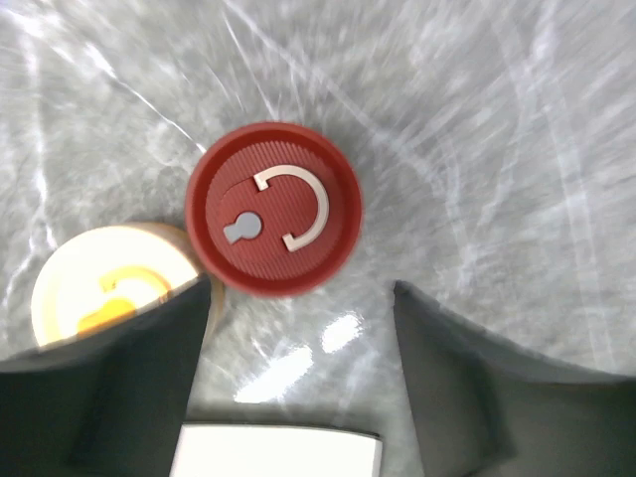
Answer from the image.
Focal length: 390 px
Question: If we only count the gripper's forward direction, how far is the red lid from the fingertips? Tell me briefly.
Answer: I'd say 10.1 centimeters.

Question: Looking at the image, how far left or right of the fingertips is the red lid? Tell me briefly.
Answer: From here, 2.3 centimeters to the left.

